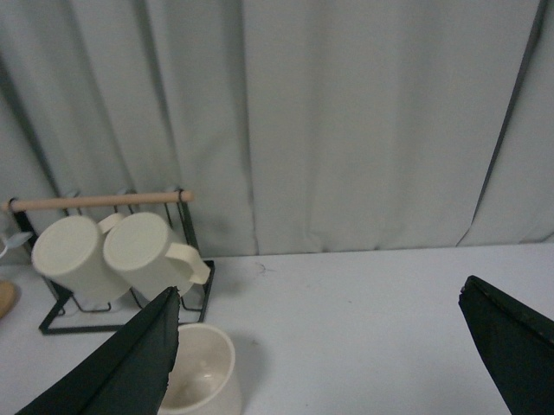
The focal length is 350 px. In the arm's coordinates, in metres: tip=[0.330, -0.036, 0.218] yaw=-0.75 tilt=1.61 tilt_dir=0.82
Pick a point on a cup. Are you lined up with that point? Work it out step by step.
Cup: at (66, 255)
Spot straight below the gripper: below the picture
Error right in the picture ≈ -0.242 m
Error up in the picture ≈ 0.227 m
Picture right, in the arm's axes = (cos(yaw), sin(yaw)) = (cos(-0.75), sin(-0.75)) = (0.732, -0.682)
Picture up, in the arm's axes = (-sin(yaw), cos(yaw)) = (0.682, 0.732)
Move = error right × picture right + error up × picture up = -0.242 × (0.732, -0.682) + 0.227 × (0.682, 0.732) = (-0.022, 0.331) m
New position = tip + move = (0.330, -0.036) + (-0.022, 0.331) = (0.308, 0.295) m
Length of the move = √((-0.022)² + 0.331²) = 0.332 m
Lined up (within 0.02 m)? 0.332 ≥ 0.02, so no
